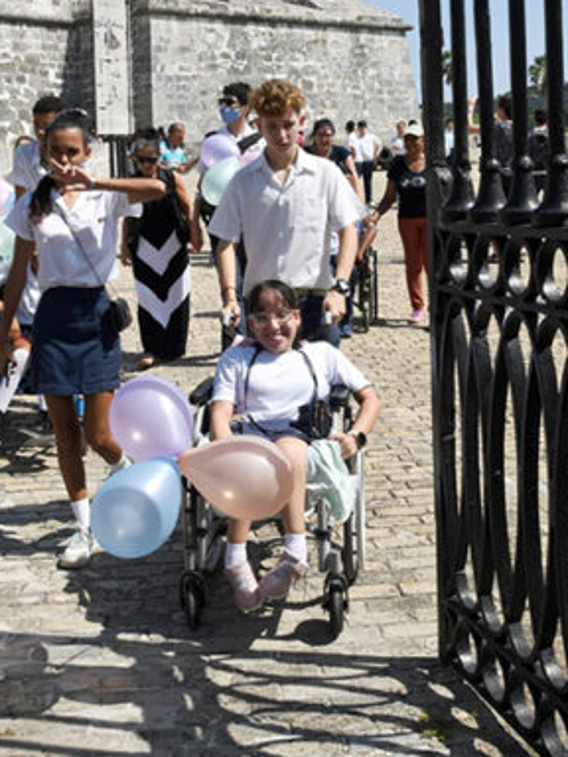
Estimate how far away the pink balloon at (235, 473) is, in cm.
362.5
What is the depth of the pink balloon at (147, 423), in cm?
407.0
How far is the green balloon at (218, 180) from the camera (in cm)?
775.4
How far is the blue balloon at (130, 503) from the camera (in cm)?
368.8
